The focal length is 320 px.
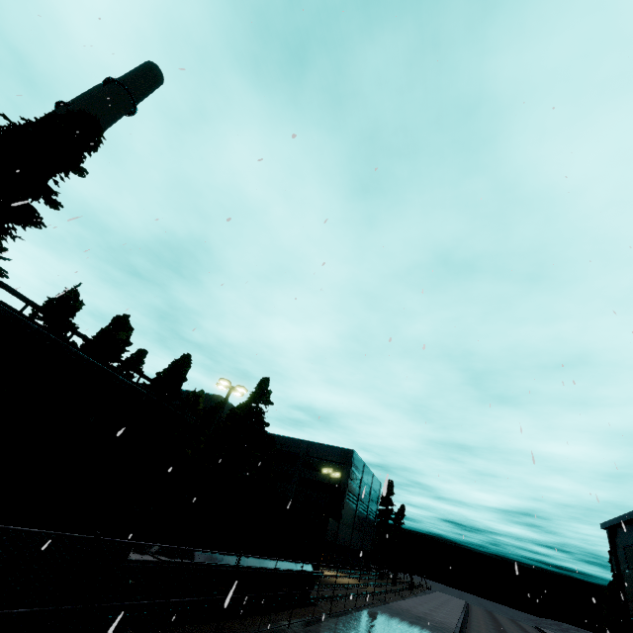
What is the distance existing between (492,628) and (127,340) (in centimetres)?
5162

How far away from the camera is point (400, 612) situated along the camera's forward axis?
2384cm

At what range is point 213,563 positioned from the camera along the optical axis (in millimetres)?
10328

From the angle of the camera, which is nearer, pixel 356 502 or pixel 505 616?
pixel 356 502

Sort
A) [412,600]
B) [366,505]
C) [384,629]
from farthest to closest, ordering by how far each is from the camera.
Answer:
[366,505] → [412,600] → [384,629]

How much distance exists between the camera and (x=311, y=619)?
14945mm

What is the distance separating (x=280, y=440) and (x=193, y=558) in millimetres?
48218

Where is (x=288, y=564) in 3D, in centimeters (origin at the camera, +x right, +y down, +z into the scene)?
(-132, 1158, 1479)

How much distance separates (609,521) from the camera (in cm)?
4566

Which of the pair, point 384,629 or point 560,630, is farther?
point 560,630

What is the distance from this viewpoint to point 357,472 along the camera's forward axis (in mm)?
52844

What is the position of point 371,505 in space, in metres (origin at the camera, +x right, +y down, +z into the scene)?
(10.66, 36.77, 61.44)

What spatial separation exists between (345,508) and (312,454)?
9258 millimetres

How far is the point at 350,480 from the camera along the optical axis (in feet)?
163

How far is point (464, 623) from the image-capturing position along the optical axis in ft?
103

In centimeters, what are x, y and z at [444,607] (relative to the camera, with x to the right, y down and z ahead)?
(1525, 3468, 3769)

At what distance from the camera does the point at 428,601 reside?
38.5 meters

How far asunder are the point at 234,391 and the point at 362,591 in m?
22.2

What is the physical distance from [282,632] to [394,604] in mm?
20987

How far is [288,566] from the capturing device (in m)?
14.7

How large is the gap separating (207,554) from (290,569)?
650 centimetres

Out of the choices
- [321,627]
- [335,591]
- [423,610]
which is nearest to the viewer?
[321,627]

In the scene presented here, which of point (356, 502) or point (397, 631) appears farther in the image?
point (356, 502)
